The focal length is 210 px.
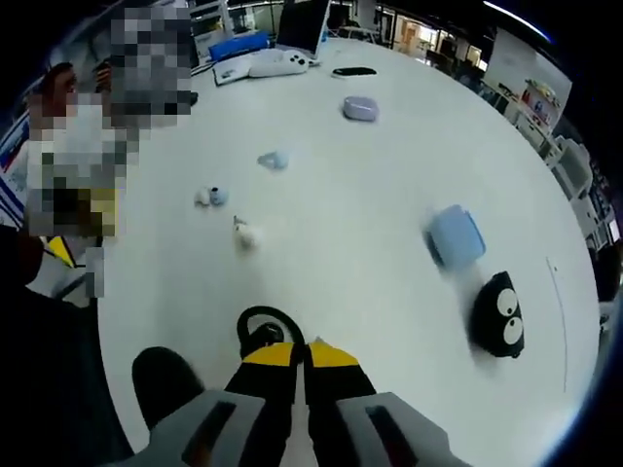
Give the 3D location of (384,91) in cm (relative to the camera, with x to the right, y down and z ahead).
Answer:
(15.9, -30.2, 29.4)

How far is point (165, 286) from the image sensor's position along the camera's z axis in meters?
0.142

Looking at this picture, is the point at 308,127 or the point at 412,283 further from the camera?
the point at 308,127

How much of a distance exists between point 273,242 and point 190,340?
0.100m

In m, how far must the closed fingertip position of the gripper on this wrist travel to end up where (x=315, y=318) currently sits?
0.009

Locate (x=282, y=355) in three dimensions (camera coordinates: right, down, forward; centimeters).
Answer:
(-1.0, 5.2, 8.8)

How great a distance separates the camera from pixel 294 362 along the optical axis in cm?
8.7

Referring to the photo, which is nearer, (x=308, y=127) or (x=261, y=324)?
(x=261, y=324)

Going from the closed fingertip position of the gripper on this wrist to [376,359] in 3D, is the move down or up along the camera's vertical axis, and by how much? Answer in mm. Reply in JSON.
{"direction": "down", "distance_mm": 21}

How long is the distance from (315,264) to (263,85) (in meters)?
0.382

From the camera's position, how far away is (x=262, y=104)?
26.4 cm

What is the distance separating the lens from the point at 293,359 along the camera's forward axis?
0.088 meters

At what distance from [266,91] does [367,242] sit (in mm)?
329

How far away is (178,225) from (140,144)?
0.263m

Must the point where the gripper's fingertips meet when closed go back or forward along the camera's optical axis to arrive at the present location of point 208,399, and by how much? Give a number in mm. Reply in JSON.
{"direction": "back", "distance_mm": 79}

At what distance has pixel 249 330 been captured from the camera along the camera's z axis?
12.8cm

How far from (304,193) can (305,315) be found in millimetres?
104

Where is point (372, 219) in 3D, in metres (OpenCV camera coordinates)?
(0.057, -0.023, 0.165)

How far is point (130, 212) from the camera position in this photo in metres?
0.181

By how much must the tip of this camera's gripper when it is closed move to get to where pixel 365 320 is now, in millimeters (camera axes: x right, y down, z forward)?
(31, -4, 2)

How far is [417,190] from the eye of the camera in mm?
179

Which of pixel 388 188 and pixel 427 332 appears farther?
pixel 388 188

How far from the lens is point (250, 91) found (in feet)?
0.973

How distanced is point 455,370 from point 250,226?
0.205 m

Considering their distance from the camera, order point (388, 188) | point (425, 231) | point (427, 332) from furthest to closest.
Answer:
point (388, 188) > point (425, 231) > point (427, 332)

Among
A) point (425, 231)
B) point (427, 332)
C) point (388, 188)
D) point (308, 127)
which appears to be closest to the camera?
point (427, 332)

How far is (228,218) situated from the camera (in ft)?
0.553
